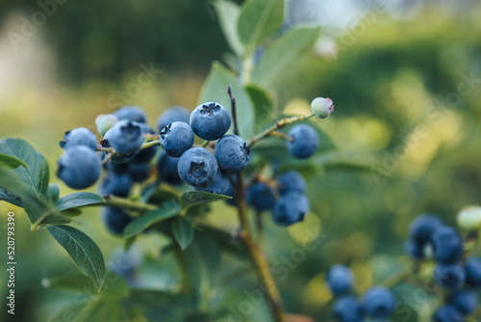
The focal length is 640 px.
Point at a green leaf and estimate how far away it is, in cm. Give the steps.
Pixel: (222, 97)
Edges: (211, 69), (252, 127)
Size in pixels = √((252 - 211)² + (127 - 69)²) = 71 px
Actual size ≈ 3.3 cm
Distance = focal length × actual size / size in pixels = 640 × 3.3 / 71 = 29.7 cm
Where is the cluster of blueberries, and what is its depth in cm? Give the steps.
Pixel: (182, 157)
Edges: (64, 151), (311, 155)
Size in pixels = √((311 - 64)² + (155 - 151)²) = 247 px
Actual size ≈ 9.0 cm
Distance = focal length × actual size / size in pixels = 640 × 9.0 / 247 = 23.3 cm
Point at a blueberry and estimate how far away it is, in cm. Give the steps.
Pixel: (79, 167)
Edges: (57, 174), (99, 160)
Size in pixels = √((99 - 57)² + (174 - 160)²) = 44 px
Actual size ≈ 1.5 cm
Distance = focal length × actual size / size in pixels = 640 × 1.5 / 44 = 21.8 cm
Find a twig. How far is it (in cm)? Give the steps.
Pixel: (277, 127)
Edges: (249, 142), (313, 113)
Size in pixels = √((313 - 249)² + (142 - 113)²) = 70 px
Actual size ≈ 2.7 cm
Distance = focal length × actual size / size in pixels = 640 × 2.7 / 70 = 24.7 cm
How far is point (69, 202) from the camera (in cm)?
22.6
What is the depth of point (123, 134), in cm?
22.0
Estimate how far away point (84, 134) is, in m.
0.221
